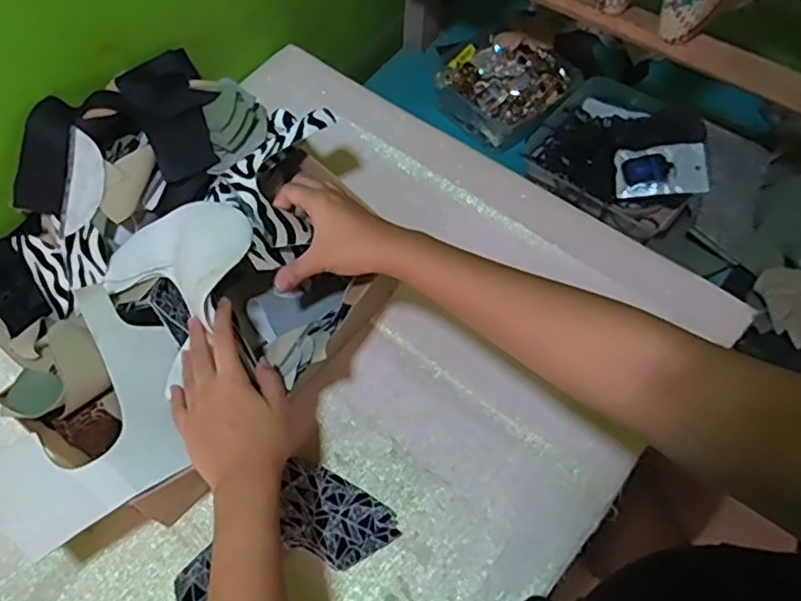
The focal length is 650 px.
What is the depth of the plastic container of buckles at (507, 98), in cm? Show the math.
Edges: (543, 44), (465, 130)
True size ~ 16.5 cm
Size in pixels = sqrt((543 - 465)**2 + (130 - 44)**2) = 116 px
Distance from the camera = focal length * true size / size in pixels = 650 * 16.5 / 116 = 92.5 cm
